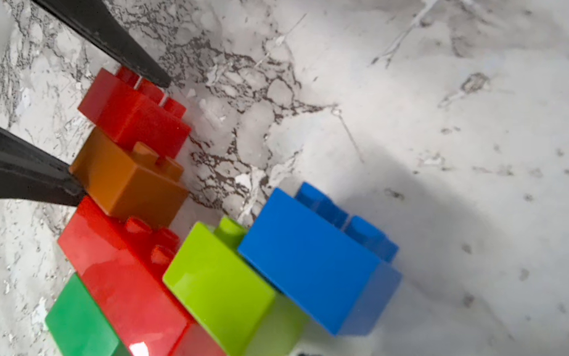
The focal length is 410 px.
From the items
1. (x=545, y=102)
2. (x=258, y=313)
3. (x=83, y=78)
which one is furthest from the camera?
(x=83, y=78)

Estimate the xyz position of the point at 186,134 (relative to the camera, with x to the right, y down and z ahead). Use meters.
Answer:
(-0.040, -0.017, 0.164)

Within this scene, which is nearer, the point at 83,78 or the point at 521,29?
the point at 521,29

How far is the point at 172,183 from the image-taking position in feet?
0.50

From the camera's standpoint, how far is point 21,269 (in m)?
0.19

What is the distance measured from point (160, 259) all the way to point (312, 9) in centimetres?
10.4

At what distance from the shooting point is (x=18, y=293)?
0.615ft

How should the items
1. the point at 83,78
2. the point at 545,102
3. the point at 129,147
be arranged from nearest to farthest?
the point at 545,102 < the point at 129,147 < the point at 83,78

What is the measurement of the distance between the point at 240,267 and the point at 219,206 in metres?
0.05

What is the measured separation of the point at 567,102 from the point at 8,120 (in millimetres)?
270

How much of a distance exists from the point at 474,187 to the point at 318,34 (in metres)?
0.07

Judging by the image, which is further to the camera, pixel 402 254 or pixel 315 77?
pixel 315 77

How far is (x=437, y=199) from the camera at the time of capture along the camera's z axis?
4.97 inches

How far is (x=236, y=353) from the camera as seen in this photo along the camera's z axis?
10.0 cm

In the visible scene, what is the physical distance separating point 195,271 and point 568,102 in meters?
0.10

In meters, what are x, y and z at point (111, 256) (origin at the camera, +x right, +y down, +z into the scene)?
(-0.056, 0.024, 0.128)

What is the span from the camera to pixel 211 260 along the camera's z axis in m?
0.11

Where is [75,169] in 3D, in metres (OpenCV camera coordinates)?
(-0.079, -0.003, 0.145)

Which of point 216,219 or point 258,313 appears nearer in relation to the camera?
point 258,313

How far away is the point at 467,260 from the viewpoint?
0.12 meters

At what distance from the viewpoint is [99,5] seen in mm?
106

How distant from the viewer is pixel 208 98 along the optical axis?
0.17 metres

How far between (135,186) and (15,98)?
16.2cm
